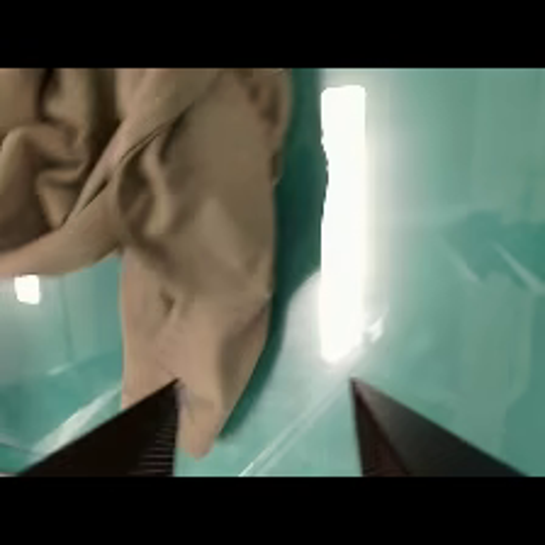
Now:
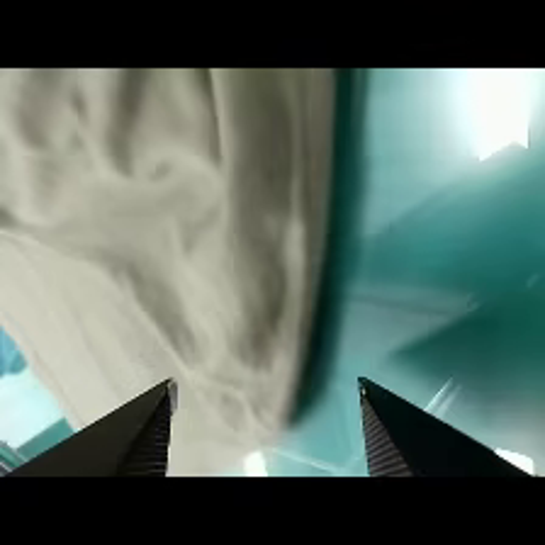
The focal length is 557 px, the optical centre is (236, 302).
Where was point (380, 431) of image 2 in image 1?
on the gripper
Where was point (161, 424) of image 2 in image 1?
on the gripper
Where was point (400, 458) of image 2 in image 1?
on the gripper
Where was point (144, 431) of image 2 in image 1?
on the gripper
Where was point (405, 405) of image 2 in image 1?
on the gripper
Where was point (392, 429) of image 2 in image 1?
on the gripper
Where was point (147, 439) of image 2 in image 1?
on the gripper
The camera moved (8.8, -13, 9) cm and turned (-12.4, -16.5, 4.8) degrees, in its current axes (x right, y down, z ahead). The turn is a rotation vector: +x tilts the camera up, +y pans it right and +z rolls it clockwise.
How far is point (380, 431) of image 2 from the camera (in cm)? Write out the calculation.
In image 1: it moves with the camera, so can't triangulate
Estimated depth ≈ 16.8 cm
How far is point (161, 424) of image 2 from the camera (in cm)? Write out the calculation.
In image 1: it moves with the camera, so can't triangulate
Estimated depth ≈ 18.0 cm
